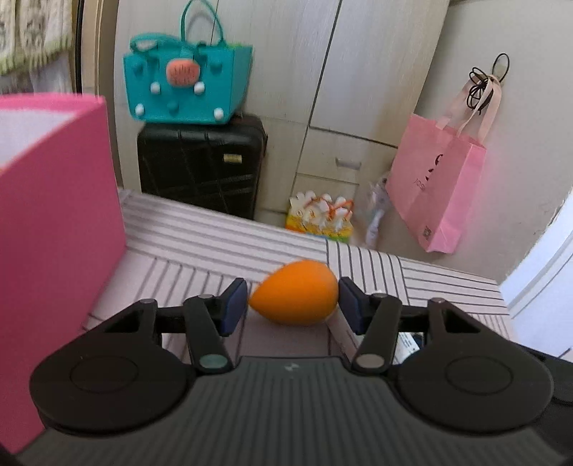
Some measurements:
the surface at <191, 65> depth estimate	51.0 cm.
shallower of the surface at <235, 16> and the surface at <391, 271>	The surface at <391, 271>.
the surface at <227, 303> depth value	11.1 cm.
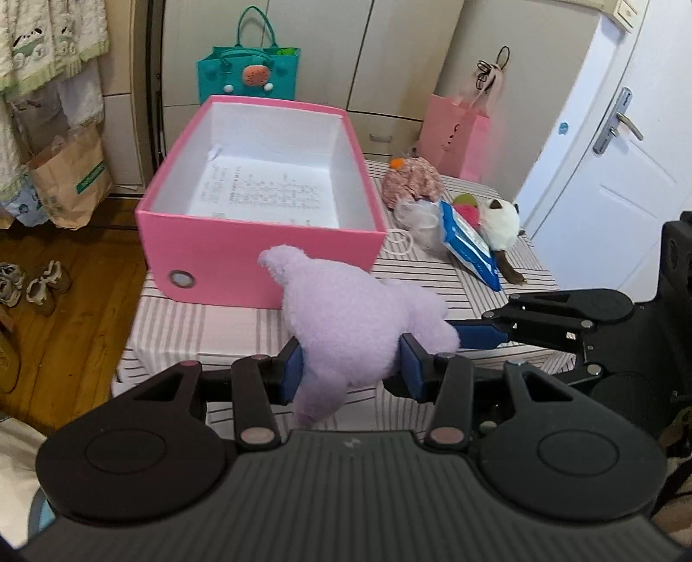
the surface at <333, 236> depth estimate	25.1 cm.
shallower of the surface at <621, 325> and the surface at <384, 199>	The surface at <621, 325>.
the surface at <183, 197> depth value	34.6 cm.
